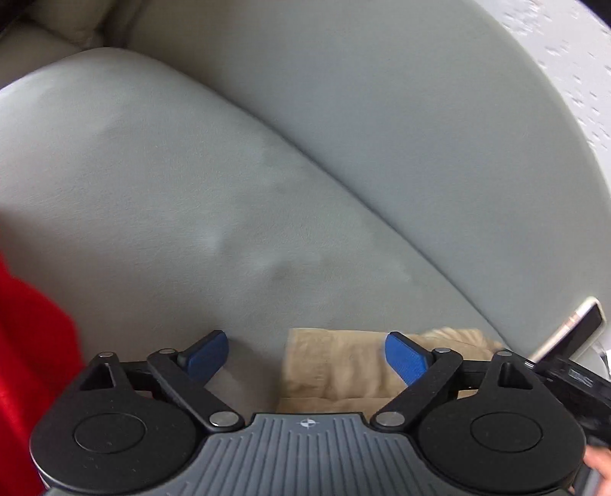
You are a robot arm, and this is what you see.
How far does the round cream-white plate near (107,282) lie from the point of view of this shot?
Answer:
I can't see the round cream-white plate here.
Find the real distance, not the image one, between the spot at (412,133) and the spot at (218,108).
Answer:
18 cm
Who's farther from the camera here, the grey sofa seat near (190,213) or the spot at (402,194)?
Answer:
the spot at (402,194)
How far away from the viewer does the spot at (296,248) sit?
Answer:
17 cm
